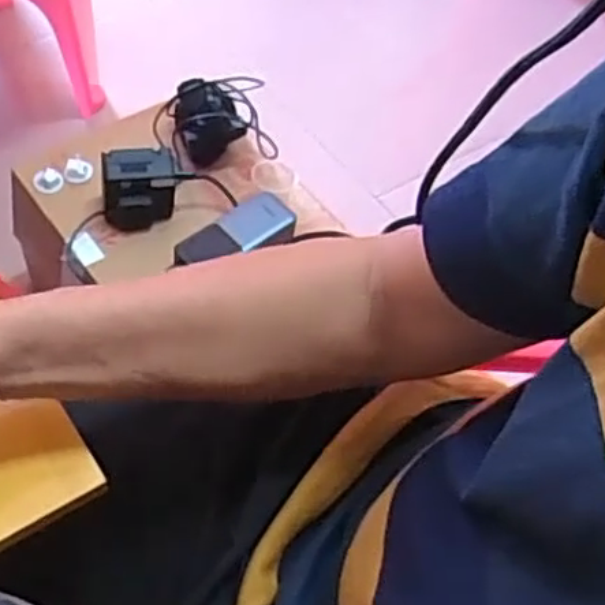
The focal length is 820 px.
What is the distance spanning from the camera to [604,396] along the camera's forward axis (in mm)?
300

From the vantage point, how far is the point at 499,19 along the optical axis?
5.706 feet

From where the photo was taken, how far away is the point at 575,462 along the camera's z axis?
304mm

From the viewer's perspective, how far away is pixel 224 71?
1595 mm

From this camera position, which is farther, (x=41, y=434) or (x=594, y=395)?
(x=41, y=434)

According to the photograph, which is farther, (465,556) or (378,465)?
(378,465)

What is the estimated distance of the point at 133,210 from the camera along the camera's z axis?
34.08 inches

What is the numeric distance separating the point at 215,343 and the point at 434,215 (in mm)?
128

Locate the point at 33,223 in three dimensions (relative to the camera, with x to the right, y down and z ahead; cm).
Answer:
(-31.2, -9.2, 91.3)

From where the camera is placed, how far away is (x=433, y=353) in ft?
1.444

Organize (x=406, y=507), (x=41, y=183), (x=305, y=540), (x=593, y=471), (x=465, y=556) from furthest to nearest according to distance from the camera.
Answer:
(x=41, y=183), (x=305, y=540), (x=406, y=507), (x=465, y=556), (x=593, y=471)

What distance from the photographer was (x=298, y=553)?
49.2 cm

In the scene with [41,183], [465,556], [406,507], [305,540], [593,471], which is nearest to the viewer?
[593,471]

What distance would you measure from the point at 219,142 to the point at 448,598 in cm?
67.8

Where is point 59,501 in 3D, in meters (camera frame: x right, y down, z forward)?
(-0.132, 0.108, 0.432)

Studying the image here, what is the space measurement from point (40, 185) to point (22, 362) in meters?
0.546

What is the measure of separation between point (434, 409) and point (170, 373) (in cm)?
19.2

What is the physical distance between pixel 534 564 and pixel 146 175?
63.0 cm

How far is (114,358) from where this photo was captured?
0.414 m

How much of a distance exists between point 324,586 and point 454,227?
0.224 m

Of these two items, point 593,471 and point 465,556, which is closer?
point 593,471

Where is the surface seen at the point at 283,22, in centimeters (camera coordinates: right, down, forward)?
(-4.2, -55.1, 161.5)

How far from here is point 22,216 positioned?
36.93 inches
